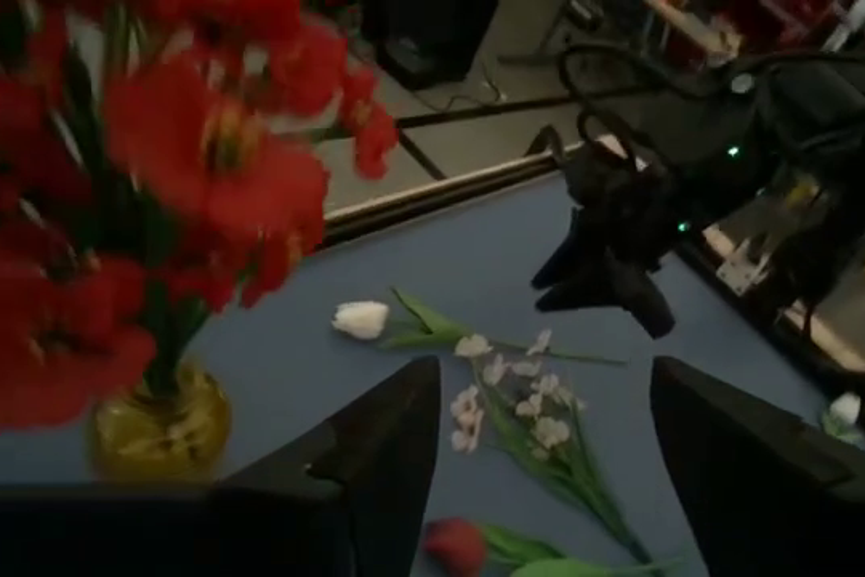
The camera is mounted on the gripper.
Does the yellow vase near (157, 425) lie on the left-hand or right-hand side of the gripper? Left
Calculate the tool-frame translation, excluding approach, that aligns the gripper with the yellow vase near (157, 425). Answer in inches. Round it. 7 inches to the left, then 3 inches down
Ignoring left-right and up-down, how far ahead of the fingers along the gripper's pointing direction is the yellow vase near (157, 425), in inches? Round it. 4 inches
